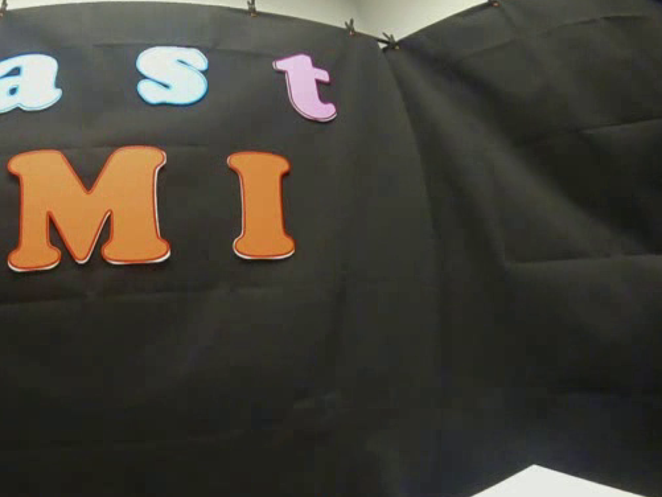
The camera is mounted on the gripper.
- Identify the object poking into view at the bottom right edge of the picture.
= It is a flat white object with a pointed corner, but what it is exactly isn't clear.
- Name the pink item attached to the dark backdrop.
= a letter t
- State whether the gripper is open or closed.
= can't tell, no gripper in view
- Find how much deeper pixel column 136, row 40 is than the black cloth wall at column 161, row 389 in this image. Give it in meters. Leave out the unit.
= 0.223
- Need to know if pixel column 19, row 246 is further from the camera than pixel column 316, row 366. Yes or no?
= No
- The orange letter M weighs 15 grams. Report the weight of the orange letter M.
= 15 grams
